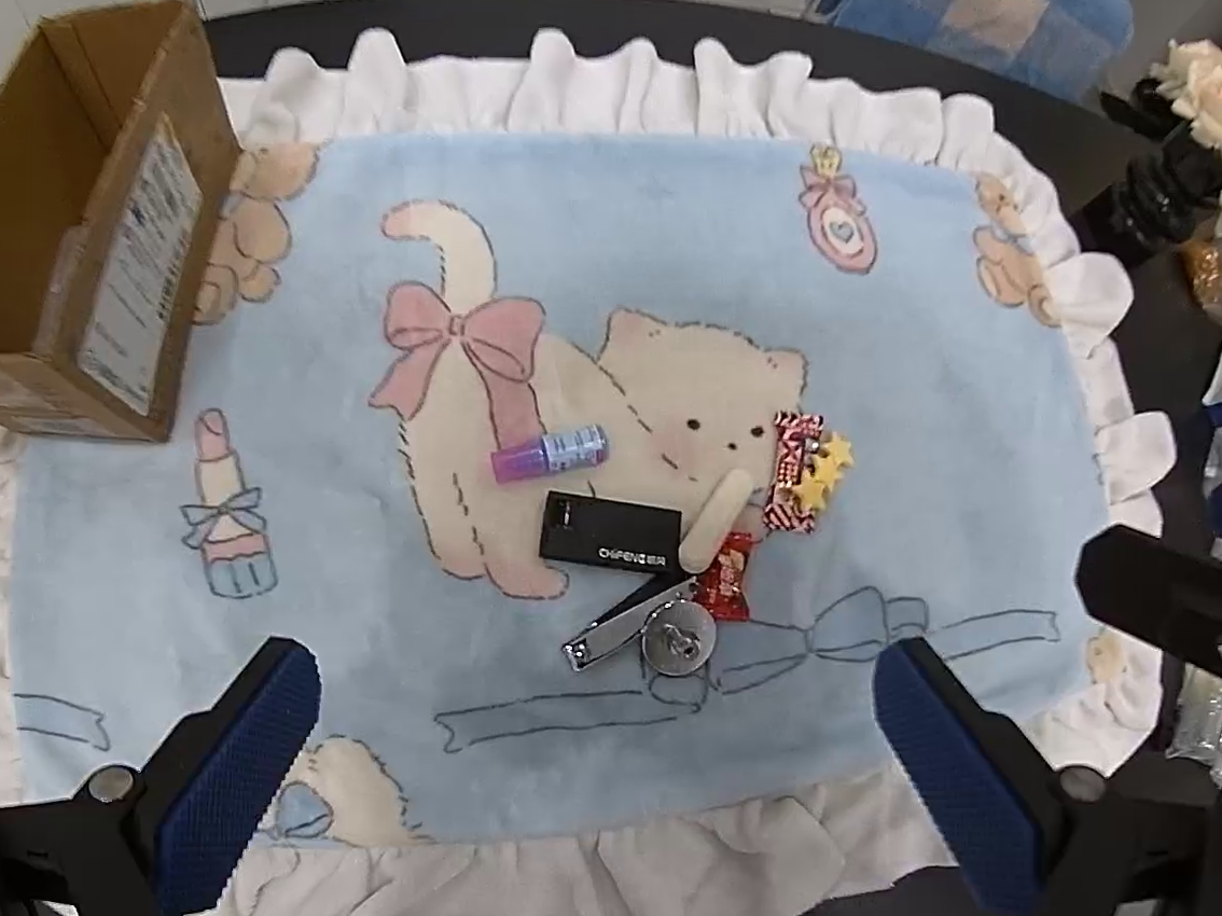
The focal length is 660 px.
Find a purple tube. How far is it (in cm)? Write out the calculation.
Pixel: (550, 453)
Opposite edges: (492, 466), (608, 442)
Apparent size = √((608 - 492)² + (466 - 442)²) = 118 px
Physical size ≈ 5.7 cm
Distance = focal length · physical size / apparent size = 660 · 5.7 / 118 = 31.9 cm
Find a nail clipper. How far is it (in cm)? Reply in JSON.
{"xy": [625, 622], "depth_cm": 31.1}
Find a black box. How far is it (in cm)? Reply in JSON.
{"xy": [611, 543], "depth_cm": 31.4}
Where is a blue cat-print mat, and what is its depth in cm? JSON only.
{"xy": [926, 339], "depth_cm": 39.0}
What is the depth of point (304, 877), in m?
0.25
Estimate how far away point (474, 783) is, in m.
0.28
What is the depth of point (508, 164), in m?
0.37
